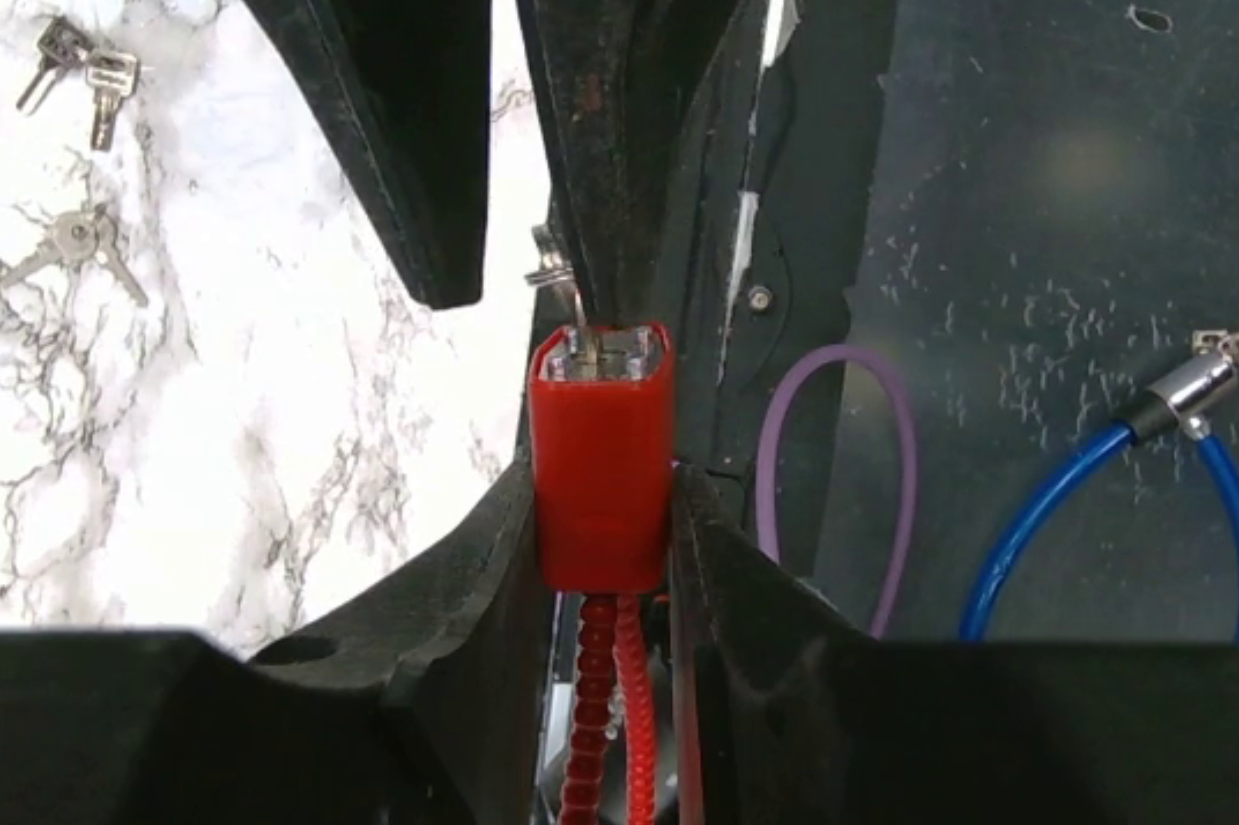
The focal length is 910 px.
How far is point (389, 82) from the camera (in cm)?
10.6
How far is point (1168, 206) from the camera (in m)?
0.47
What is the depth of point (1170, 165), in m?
0.46
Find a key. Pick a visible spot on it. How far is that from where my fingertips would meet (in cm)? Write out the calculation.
Where the fingertips would meet: pixel (612, 488), depth: about 14.9 cm
Key: pixel (61, 45), depth: about 36.5 cm
Forward = object depth - fingertip depth = 36.5 - 14.9 = 21.6 cm
Right of the fingertips: about -23.4 cm
Down from the fingertips: about -15.3 cm
Distance = sqrt(forward^2 + right^2 + down^2) = sqrt(21.6^2 + (-23.4)^2 + (-15.3)^2) = 35.3 cm
